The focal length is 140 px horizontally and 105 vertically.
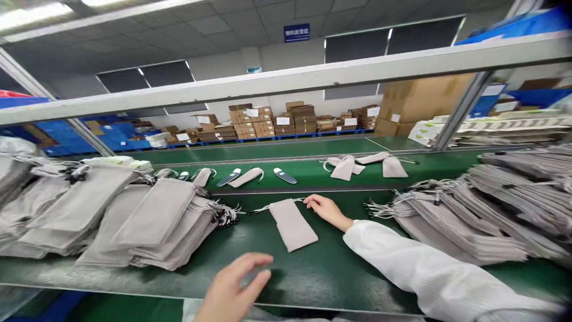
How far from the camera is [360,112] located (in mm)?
4045

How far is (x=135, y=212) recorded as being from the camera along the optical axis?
12.61 inches

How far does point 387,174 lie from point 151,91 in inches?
34.89

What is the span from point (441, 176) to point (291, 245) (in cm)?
74.6

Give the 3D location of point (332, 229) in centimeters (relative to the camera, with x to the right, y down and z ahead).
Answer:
(13.3, 24.2, 37.9)

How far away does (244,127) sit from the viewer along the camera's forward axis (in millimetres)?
3512

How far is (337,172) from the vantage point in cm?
63.3

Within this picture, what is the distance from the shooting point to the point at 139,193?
0.36 metres

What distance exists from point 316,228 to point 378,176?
0.44 m

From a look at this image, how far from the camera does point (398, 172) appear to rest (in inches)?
23.65

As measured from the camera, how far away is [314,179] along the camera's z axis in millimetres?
625

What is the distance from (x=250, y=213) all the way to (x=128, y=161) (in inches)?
39.07

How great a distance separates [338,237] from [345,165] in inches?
16.02

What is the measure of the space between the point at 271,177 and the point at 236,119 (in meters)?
3.27

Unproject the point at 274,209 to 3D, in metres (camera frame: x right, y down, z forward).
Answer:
(-0.029, 0.212, 0.475)

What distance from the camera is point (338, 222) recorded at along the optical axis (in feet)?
1.22

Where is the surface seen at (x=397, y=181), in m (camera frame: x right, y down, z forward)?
(0.477, 0.106, 0.589)

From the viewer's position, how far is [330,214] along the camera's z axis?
1.262 ft
